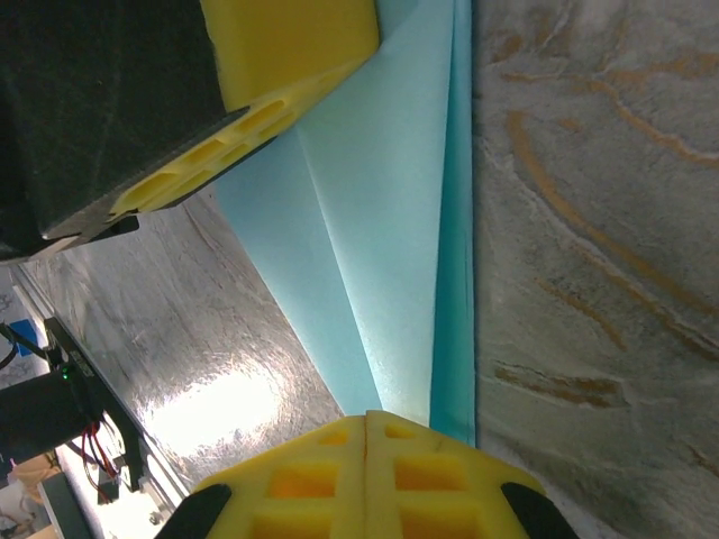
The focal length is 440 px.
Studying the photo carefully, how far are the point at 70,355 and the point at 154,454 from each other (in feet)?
0.51

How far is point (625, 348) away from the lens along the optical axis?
7.2 cm

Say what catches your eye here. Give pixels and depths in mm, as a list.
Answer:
- light blue paper [376, 225]: 103 mm
- marbled desk [595, 248]: 72 mm

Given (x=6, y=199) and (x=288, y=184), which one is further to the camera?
(x=288, y=184)

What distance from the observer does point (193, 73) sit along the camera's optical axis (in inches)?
2.53

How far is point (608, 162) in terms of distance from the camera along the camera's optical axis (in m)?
0.07

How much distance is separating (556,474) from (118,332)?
0.922 feet

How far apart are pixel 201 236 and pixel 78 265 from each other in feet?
0.68

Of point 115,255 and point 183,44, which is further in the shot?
point 115,255

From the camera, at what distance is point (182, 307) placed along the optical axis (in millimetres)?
199

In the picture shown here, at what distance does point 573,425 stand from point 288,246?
8.6cm

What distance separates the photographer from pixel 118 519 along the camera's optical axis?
45.5 centimetres

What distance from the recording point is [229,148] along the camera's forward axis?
0.09 m

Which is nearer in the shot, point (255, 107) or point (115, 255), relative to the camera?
point (255, 107)

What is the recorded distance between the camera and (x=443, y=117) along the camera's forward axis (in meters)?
0.08

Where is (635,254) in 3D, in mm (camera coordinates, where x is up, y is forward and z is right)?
(2, 68, 43)

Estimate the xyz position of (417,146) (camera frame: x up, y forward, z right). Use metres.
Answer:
(0.025, 0.090, 0.012)

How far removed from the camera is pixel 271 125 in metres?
0.10
